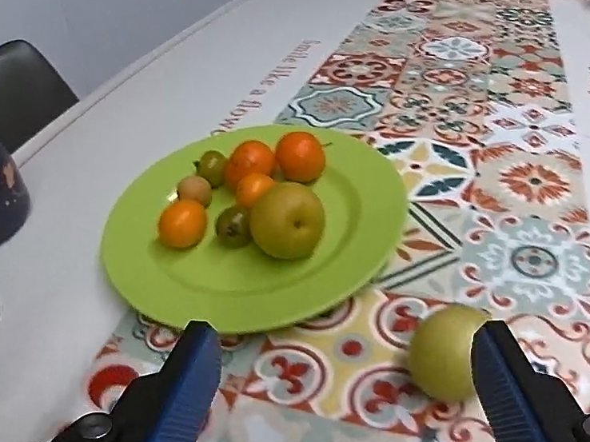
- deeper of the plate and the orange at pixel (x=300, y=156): The orange.
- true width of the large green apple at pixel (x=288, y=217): 0.047 m.
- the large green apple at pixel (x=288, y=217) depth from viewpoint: 0.298 m.
